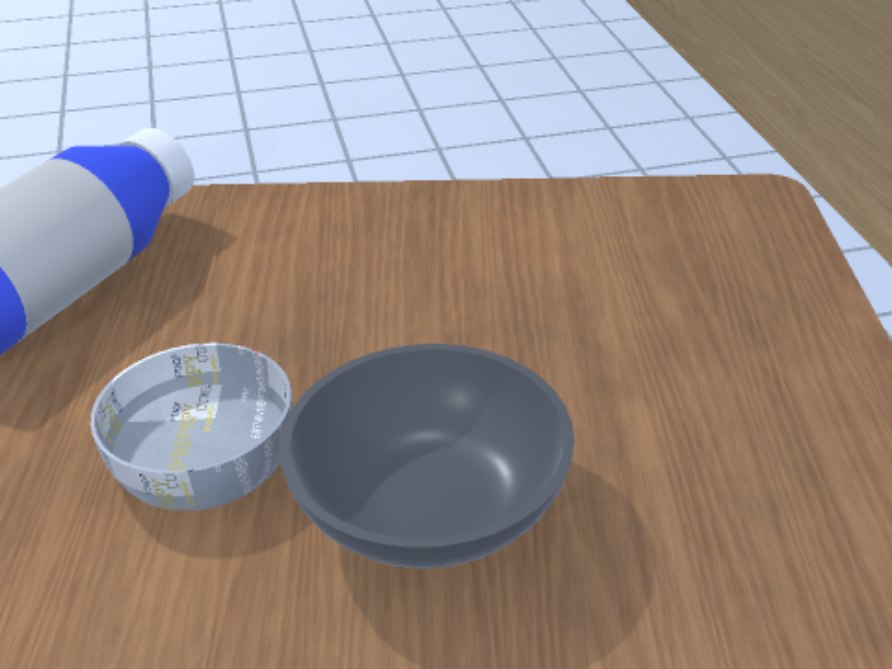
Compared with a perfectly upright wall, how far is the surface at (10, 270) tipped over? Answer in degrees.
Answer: 32°.
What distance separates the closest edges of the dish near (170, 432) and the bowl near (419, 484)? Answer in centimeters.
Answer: 0.7 centimetres.
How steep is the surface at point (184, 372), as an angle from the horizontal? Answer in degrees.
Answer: 80°.
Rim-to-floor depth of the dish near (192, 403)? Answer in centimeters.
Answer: 1.5 centimetres.
